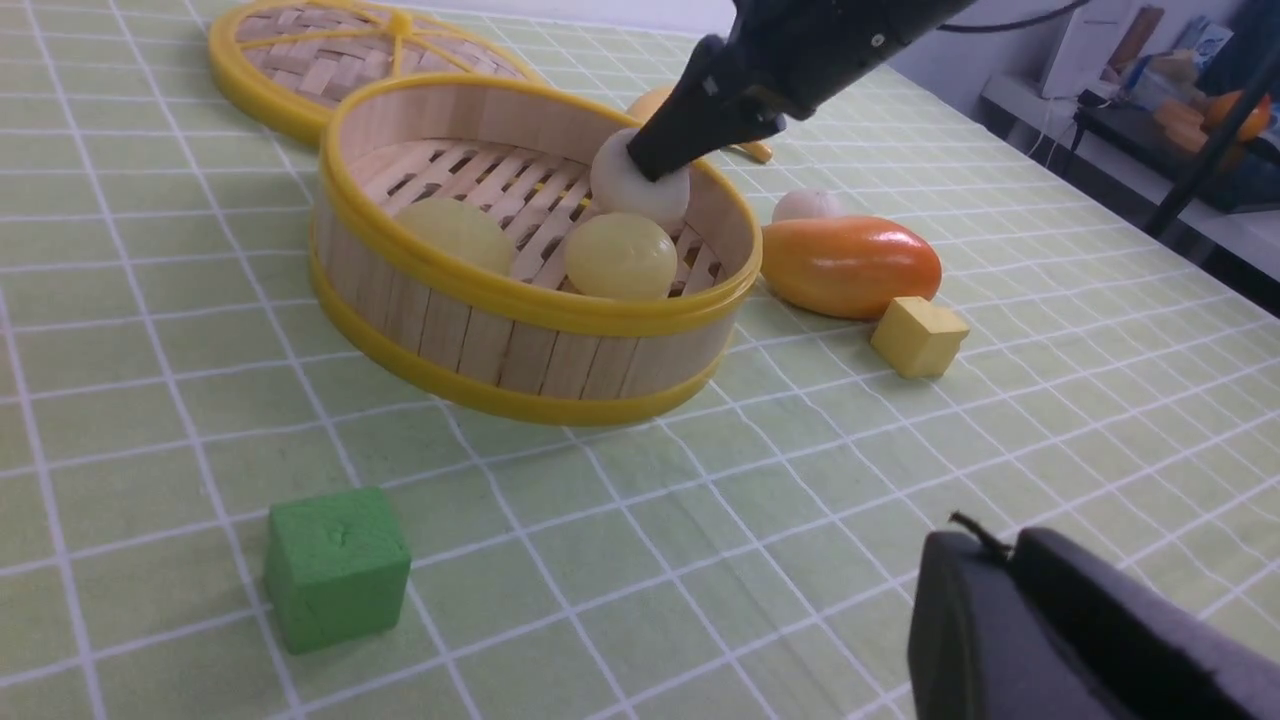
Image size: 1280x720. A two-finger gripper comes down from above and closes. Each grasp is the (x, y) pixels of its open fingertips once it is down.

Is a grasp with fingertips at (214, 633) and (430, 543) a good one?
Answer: Yes

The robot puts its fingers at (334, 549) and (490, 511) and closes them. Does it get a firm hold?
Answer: No

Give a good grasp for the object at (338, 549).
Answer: [[234, 607], [419, 565]]

